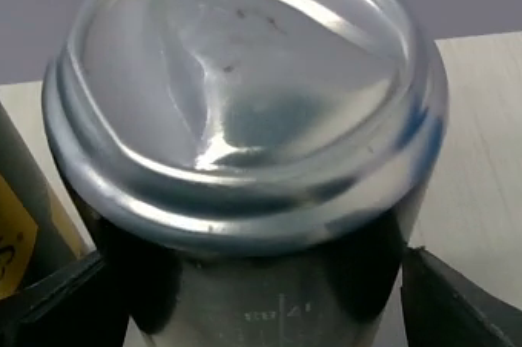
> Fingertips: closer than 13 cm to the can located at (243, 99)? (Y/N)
Y
